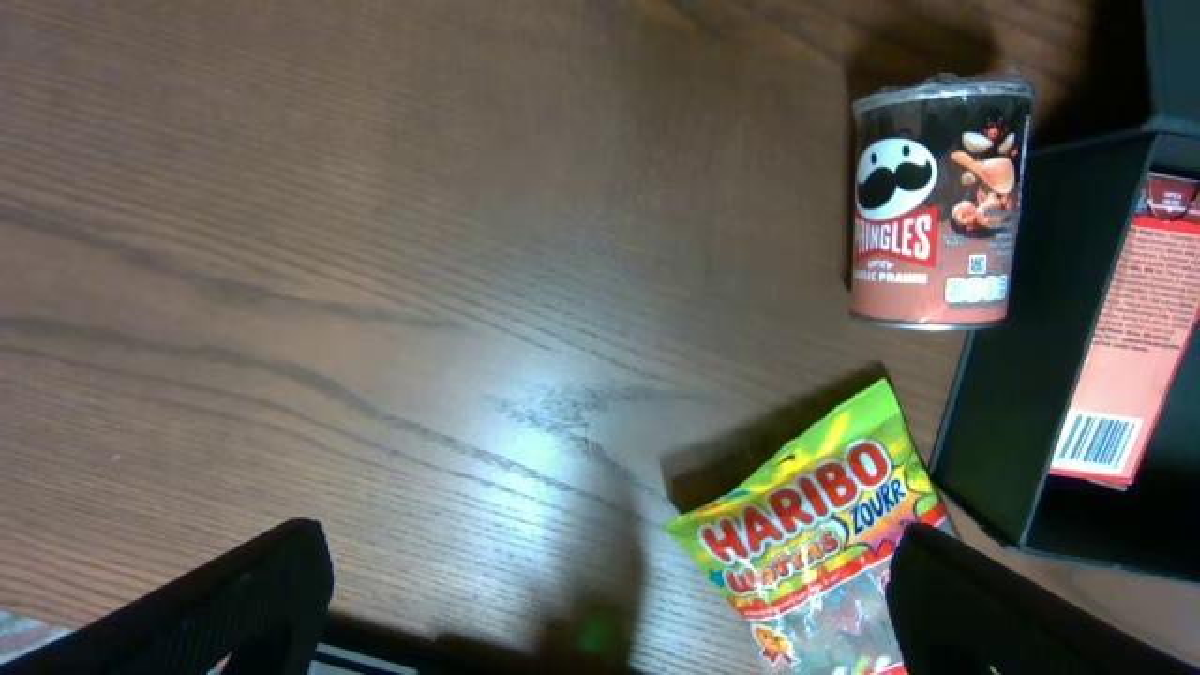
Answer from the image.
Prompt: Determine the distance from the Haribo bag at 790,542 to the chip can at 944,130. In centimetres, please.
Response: About 21.3 cm

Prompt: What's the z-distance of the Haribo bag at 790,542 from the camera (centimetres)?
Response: About 32.4 cm

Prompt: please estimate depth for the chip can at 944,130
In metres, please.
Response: About 0.246 m

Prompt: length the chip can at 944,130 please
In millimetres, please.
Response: About 104 mm

